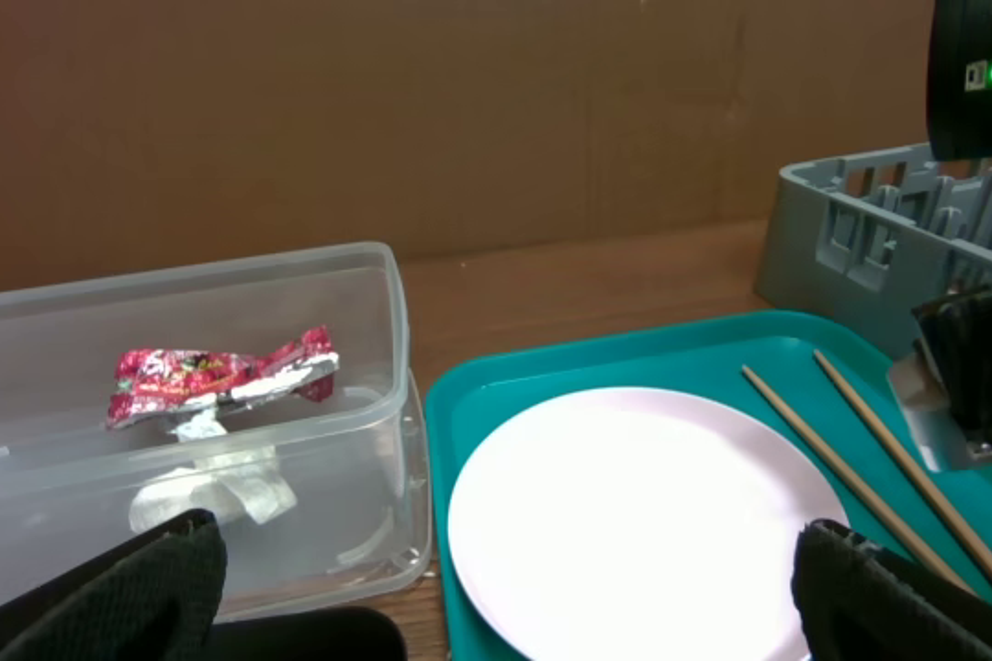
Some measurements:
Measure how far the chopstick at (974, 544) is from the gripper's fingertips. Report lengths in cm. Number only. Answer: 28.7
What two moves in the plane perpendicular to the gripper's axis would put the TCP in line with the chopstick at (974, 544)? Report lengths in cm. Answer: right 21.5 and down 13.7
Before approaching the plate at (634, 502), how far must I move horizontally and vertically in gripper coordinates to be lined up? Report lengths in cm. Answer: right 6.4 and down 14.4
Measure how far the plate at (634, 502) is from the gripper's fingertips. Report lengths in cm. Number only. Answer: 23.2
